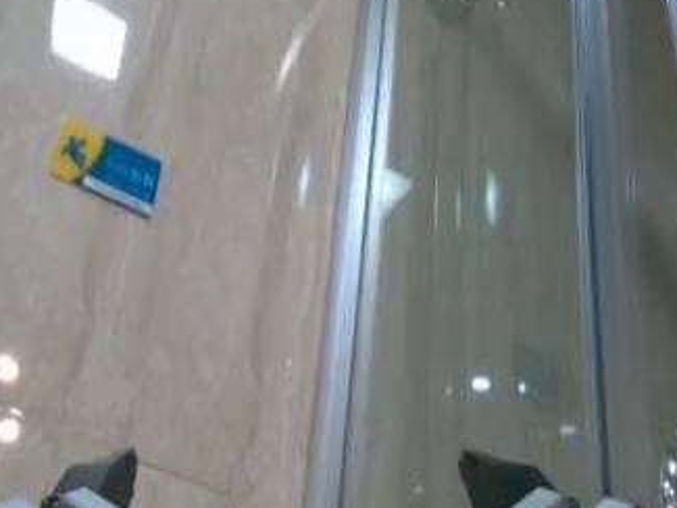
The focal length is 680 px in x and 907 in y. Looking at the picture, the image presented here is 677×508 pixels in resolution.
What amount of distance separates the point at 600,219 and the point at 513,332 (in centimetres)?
10.2

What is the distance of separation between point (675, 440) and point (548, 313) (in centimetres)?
12.0

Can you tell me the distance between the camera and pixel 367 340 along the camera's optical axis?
76.7 cm

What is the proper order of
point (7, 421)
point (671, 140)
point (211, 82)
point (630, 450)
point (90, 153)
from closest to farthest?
point (630, 450) < point (671, 140) < point (7, 421) < point (90, 153) < point (211, 82)

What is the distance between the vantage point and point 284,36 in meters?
0.928

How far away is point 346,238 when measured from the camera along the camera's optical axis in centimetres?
84.3

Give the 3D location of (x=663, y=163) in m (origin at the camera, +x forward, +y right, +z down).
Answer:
(0.468, 0.210, -0.044)

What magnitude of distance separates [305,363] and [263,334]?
54 mm

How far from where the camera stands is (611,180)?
0.481m

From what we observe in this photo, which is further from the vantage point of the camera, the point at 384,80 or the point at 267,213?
the point at 384,80

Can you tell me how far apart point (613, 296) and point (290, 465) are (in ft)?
1.274

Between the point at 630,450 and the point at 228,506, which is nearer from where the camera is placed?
the point at 630,450

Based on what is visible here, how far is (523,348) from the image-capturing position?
1.722 ft

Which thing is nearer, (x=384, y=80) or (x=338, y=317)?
(x=338, y=317)

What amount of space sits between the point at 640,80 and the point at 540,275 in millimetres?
122

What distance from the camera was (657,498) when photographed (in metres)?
0.391

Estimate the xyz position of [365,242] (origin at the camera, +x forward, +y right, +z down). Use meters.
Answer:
(0.832, 0.032, -0.010)

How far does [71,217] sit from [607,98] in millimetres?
520

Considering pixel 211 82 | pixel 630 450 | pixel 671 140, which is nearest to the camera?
pixel 630 450

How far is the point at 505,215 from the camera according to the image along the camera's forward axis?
0.604 m

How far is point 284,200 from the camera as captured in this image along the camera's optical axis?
0.840 metres

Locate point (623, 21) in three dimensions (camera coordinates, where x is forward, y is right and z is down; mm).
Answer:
(521, 207, -127)

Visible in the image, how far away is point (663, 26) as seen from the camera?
501mm
